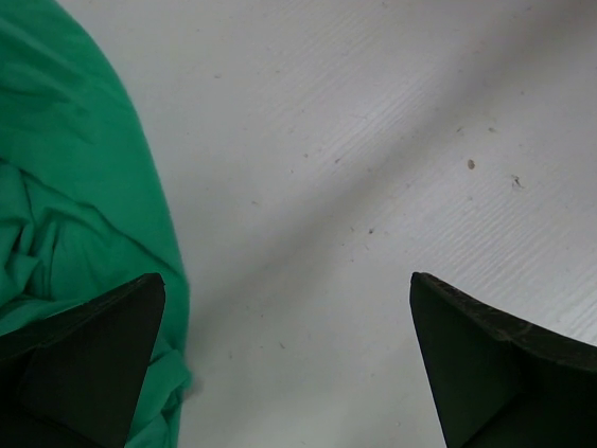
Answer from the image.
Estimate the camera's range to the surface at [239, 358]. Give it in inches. 9.5
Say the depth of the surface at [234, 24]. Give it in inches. 11.4
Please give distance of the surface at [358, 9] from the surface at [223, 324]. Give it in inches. 8.7
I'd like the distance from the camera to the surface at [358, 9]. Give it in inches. 10.9
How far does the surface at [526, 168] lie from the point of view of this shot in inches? 9.3
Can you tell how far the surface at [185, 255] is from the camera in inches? 10.2
